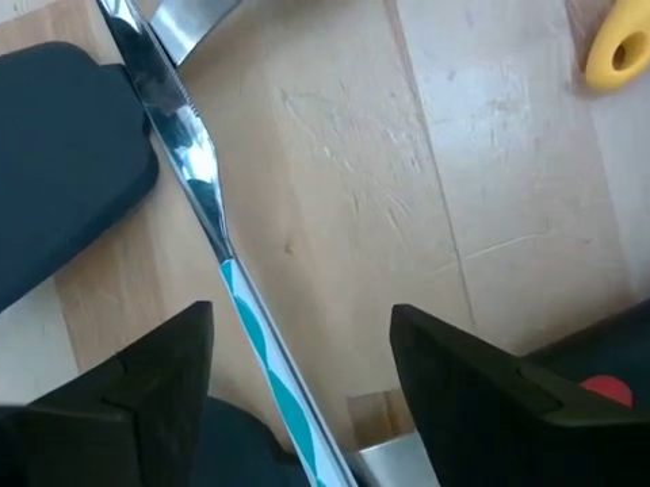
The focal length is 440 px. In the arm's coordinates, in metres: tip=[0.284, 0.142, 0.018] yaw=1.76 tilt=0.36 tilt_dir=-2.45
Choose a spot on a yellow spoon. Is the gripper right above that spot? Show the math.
Yellow spoon: at (645, 22)
Going straight down, the gripper lands at: (313, 299)
Gap right in the picture ~ 0.084 m
Gap up in the picture ~ 0.077 m
Picture right, in the arm's axes = (cos(yaw), sin(yaw)) = (cos(1.76), sin(1.76)) = (-0.188, 0.982)
Picture up, in the arm's axes = (-sin(yaw), cos(yaw)) = (-0.982, -0.188)
Move = gap right * picture right + gap up * picture up = 0.084 * (-0.188, 0.982) + 0.077 * (-0.982, -0.188) = (-0.091, 0.068) m
Goal = tip + move = (0.284, 0.142) + (-0.091, 0.068) = (0.193, 0.210) m
Distance to move = sqrt((-0.091)**2 + 0.068**2) = 0.114 m
Lined up (within 0.02 m)? 0.114 >= 0.02, so no
